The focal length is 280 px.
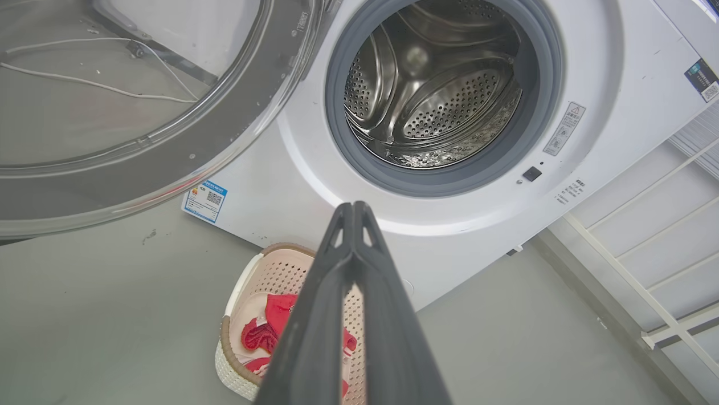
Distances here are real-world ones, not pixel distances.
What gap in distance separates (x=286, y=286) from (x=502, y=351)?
72.8 centimetres

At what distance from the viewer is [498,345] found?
888 millimetres

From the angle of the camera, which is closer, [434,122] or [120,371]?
[120,371]

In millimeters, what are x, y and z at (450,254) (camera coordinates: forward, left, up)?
(577, -185, -106)

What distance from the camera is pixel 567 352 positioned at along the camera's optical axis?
1.066m

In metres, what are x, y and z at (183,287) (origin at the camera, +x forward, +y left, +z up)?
(0.519, 0.330, -0.160)

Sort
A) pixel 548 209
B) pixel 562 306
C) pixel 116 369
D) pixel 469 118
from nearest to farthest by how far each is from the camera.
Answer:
pixel 116 369, pixel 548 209, pixel 469 118, pixel 562 306

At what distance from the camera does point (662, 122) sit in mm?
378

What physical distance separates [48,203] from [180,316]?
0.343m

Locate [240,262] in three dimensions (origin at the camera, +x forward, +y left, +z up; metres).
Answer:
(0.606, 0.259, -0.130)

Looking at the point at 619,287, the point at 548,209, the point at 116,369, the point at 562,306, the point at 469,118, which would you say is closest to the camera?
the point at 116,369

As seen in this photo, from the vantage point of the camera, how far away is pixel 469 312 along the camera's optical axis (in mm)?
920

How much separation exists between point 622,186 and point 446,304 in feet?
4.746

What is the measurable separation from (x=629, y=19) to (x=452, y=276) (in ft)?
1.666

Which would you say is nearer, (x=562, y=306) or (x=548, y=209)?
(x=548, y=209)

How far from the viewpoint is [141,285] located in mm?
484

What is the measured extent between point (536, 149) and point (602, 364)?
126.8 cm

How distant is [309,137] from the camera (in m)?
0.473

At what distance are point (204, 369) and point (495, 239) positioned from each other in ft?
1.844

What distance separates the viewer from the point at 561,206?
48.1cm

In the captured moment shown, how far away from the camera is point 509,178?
1.582 feet

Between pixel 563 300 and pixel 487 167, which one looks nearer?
pixel 487 167

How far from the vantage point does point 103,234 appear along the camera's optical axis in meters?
0.504
